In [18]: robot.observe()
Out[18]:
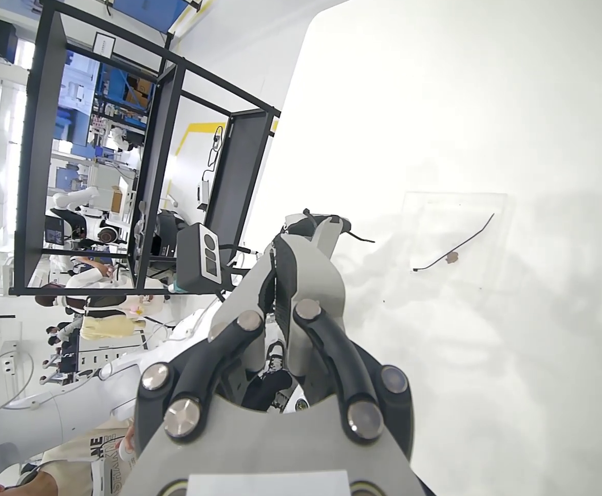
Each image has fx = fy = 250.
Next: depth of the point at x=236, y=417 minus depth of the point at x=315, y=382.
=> -0.022 meters.
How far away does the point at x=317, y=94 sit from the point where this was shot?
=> 0.456 meters.
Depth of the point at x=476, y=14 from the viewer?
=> 0.269 meters.
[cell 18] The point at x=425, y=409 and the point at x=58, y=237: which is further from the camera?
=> The point at x=58, y=237.
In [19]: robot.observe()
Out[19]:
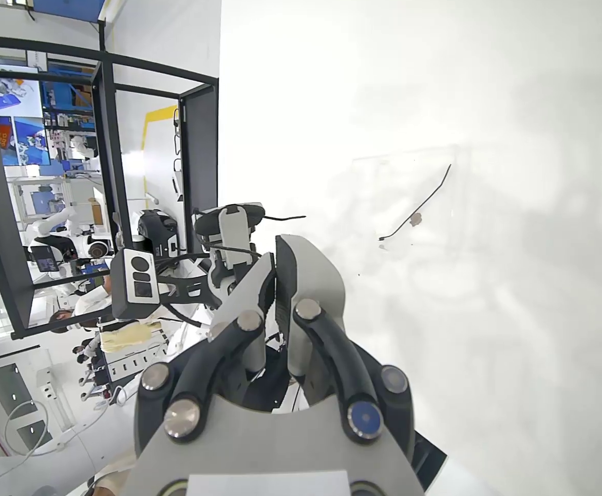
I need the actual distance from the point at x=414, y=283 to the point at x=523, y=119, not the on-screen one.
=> 0.173 meters.
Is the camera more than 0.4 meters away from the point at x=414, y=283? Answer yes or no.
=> No.
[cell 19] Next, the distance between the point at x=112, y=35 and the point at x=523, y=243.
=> 5.480 meters.
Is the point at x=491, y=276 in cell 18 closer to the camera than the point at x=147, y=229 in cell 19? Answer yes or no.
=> Yes.
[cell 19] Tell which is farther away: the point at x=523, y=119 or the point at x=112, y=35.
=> The point at x=112, y=35.
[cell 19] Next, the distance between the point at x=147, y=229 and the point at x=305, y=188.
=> 2.558 meters.
